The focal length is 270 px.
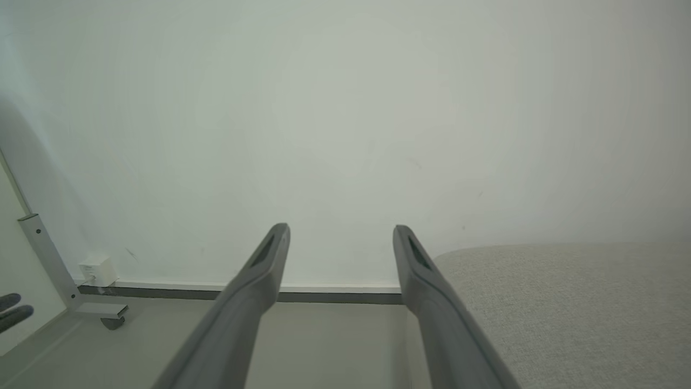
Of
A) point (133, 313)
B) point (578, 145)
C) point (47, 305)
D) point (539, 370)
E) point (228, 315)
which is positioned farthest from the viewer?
point (133, 313)

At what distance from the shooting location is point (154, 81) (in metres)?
0.62

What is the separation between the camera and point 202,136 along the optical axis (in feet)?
2.19

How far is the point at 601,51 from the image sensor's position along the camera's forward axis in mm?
491

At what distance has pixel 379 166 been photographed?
0.65 meters

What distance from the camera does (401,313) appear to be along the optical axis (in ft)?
2.52

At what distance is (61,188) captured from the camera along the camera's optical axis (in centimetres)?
78.1

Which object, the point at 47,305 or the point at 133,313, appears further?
the point at 133,313

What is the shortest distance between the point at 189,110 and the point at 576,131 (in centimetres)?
90.0

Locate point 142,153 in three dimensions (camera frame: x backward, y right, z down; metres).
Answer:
(-0.704, -0.543, -0.166)

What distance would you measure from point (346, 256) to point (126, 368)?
2.117 feet

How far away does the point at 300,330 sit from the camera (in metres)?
0.75

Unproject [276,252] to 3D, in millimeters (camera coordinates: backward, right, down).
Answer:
(-93, -24, 13)

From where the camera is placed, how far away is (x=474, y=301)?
1.117 ft

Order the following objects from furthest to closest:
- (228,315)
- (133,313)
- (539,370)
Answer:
(133,313)
(539,370)
(228,315)

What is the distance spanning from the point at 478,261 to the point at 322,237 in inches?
17.04

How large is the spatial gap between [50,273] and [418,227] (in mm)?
1040

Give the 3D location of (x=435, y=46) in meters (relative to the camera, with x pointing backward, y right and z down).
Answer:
(-0.531, 0.189, -0.344)

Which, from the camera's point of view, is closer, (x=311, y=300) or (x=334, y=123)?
(x=334, y=123)

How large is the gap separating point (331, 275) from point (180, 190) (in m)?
0.49

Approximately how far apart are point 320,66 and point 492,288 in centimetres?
53.9

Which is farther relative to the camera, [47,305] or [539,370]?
[47,305]

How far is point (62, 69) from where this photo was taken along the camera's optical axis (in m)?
0.63
